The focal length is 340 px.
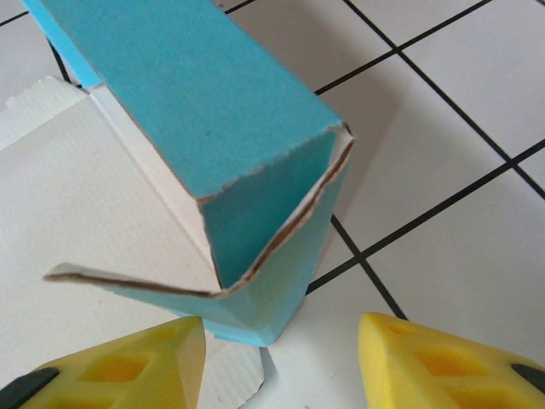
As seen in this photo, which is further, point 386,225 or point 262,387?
point 386,225

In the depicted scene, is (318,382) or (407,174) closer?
(318,382)

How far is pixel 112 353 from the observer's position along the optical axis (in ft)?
0.23

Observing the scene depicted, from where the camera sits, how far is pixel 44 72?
0.24 metres

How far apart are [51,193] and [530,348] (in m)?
0.27

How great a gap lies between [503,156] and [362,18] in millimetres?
131

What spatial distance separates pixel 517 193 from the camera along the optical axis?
17.6cm

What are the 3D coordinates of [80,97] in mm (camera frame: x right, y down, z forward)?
(-133, -76, 230)

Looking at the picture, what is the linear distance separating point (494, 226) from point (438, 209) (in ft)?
0.09

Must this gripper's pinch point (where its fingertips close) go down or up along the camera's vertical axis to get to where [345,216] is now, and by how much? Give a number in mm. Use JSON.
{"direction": "up", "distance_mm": 30}

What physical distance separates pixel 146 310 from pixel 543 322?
191 millimetres

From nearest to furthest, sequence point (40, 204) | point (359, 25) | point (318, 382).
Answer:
point (318, 382), point (40, 204), point (359, 25)

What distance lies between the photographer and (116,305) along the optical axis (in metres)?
0.18

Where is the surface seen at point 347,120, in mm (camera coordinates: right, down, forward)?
(46, -53, 203)

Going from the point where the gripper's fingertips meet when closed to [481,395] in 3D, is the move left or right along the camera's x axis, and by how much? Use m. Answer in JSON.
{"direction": "right", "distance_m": 0.034}

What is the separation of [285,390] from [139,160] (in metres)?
0.15

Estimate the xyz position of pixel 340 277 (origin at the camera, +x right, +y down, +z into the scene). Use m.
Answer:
(0.034, 0.035, 0.170)

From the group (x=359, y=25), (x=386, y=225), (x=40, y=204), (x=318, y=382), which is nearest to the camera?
(x=318, y=382)

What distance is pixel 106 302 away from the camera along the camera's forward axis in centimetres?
17.7

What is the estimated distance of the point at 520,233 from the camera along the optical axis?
16.8 centimetres

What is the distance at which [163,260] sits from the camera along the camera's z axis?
0.18 meters

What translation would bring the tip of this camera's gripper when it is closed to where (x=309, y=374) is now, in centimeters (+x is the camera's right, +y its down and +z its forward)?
(1.5, 4.3, 6.2)

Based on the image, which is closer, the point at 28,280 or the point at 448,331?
the point at 448,331

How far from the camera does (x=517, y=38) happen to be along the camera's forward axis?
0.694 ft

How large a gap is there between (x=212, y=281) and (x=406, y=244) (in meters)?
0.10

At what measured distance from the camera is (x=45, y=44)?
25.3cm

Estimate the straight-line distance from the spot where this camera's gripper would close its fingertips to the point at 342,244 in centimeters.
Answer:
9.1
